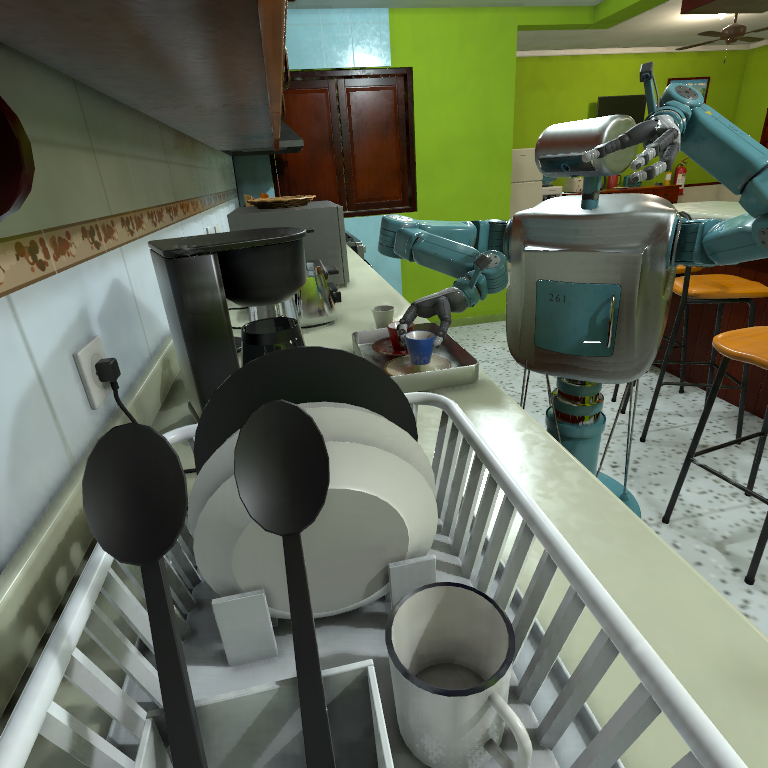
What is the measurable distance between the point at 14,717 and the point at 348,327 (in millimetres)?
1115

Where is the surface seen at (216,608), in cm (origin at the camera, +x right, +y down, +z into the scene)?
(-12.9, 17.4, 36.8)

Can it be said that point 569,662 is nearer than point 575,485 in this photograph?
Yes

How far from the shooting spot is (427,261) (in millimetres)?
1067

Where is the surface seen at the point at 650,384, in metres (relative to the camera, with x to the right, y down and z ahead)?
(1.640, 0.003, 2.929)

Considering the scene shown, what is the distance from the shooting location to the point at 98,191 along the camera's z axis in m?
0.80

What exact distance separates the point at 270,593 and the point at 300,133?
12.315 ft

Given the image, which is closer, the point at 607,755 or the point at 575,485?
the point at 607,755

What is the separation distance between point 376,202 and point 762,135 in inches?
250.42

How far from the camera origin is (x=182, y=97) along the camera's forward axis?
98.8 centimetres

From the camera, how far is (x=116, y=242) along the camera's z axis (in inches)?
33.41

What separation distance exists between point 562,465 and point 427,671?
1.202 feet

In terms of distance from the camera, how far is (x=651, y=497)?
196.5 centimetres

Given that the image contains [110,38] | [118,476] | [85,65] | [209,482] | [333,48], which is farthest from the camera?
[333,48]

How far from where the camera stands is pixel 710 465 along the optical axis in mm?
2138

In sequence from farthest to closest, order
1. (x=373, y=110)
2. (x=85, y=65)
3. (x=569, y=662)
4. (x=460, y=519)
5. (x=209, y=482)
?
(x=373, y=110)
(x=85, y=65)
(x=460, y=519)
(x=569, y=662)
(x=209, y=482)

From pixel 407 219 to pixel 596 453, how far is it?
902 millimetres

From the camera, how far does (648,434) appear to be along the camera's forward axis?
2408 mm

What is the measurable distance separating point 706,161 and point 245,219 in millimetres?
1329

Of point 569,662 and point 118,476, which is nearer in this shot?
point 118,476

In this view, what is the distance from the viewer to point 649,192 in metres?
6.66

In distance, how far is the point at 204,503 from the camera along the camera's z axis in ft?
1.23

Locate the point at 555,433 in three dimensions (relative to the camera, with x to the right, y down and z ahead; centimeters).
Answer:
(52.1, 15.0, 144.7)
